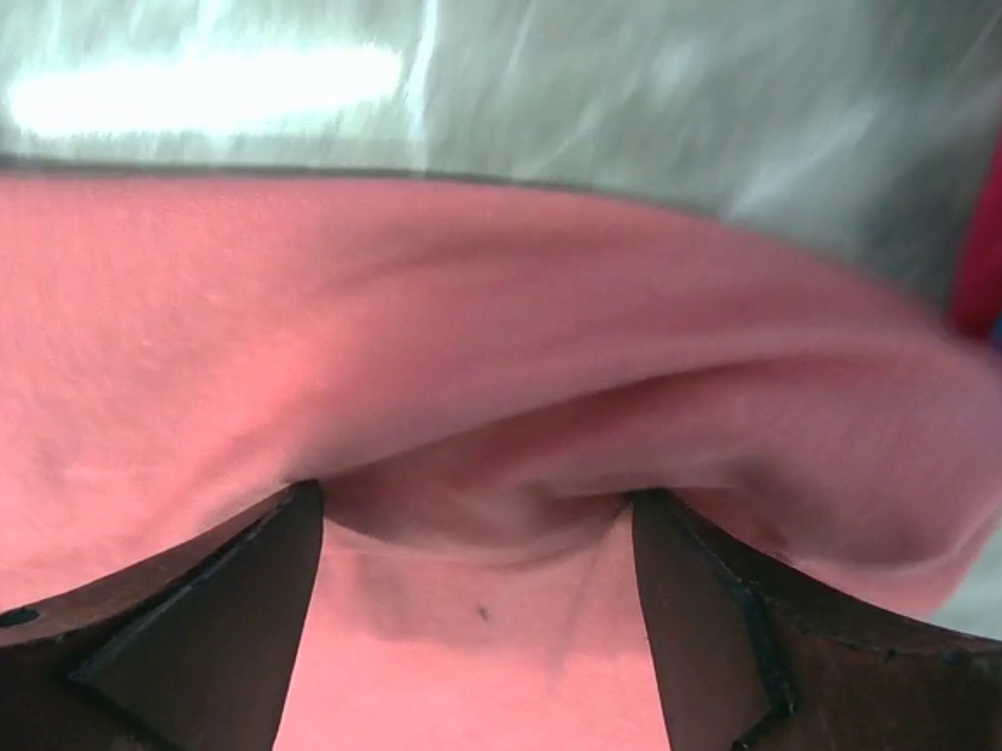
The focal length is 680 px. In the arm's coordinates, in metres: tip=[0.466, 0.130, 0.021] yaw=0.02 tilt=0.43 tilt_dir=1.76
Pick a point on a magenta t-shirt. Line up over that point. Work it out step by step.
Magenta t-shirt: at (990, 243)
Going straight down, the gripper lands at: (474, 496)
Offset right in the picture ≈ 0.093 m
Offset up in the picture ≈ 0.055 m
Picture right, in the arm's axes = (cos(yaw), sin(yaw)) = (cos(0.02), sin(0.02)) = (1.000, 0.020)
Picture up, in the arm's axes = (-sin(yaw), cos(yaw)) = (-0.020, 1.000)
Move = offset right × picture right + offset up × picture up = 0.093 × (1.000, 0.020) + 0.055 × (-0.020, 1.000) = (0.092, 0.057) m
New position = tip + move = (0.466, 0.130) + (0.092, 0.057) = (0.558, 0.187) m
Length of the move = √(0.092² + 0.057²) = 0.108 m
Lined up before the move (within 0.02 m)? 0.108 ≥ 0.02, so no
